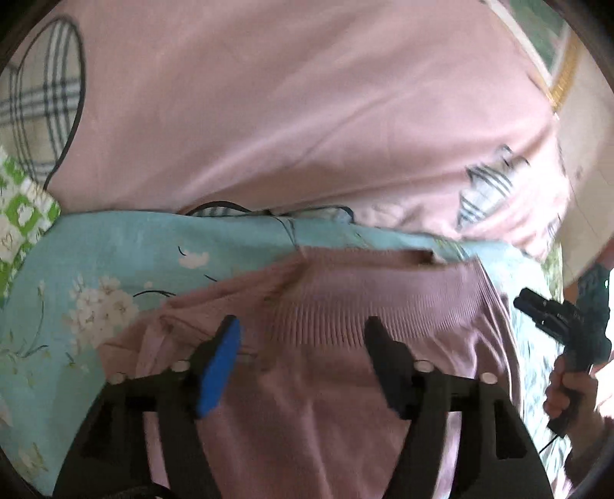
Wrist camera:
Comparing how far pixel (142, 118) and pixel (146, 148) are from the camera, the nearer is pixel (142, 118).
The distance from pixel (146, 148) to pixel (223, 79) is 3.3 inches.
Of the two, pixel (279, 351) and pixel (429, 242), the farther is pixel (429, 242).
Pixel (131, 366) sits 4.8 inches from the camera.
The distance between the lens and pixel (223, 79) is 4.7 inches.
